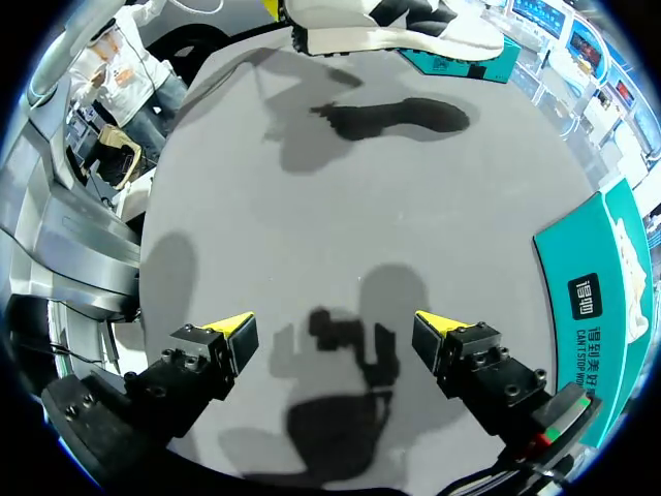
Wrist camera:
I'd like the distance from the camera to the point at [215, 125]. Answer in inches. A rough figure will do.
14
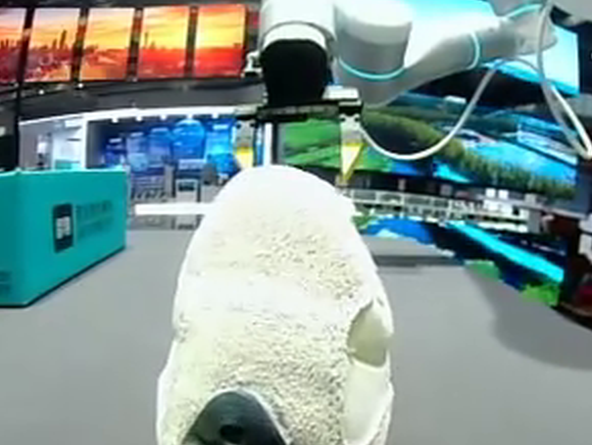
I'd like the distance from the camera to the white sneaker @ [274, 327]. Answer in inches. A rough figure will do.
4
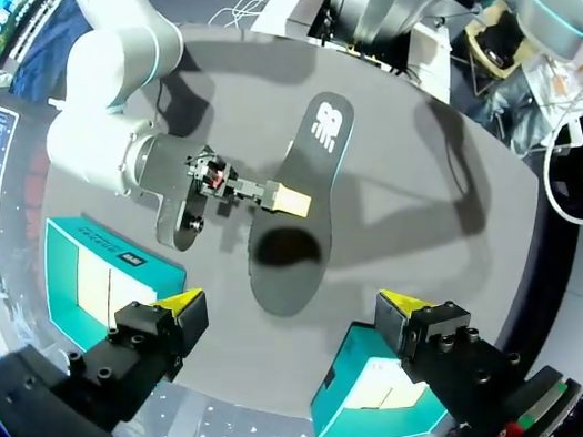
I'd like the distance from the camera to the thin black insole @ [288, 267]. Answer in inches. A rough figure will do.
10
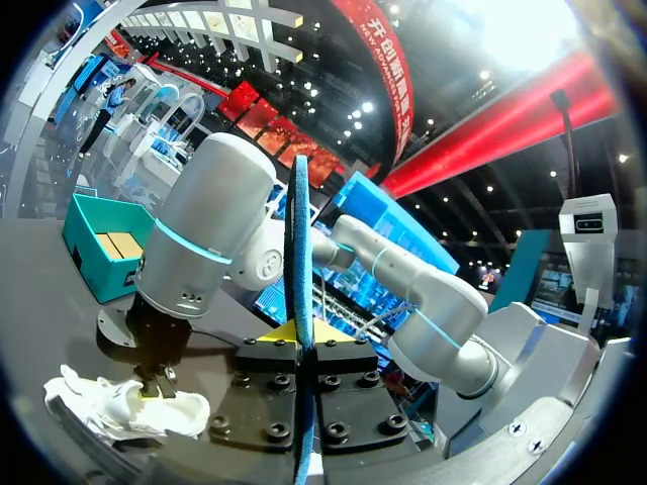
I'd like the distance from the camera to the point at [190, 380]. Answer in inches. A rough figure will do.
15
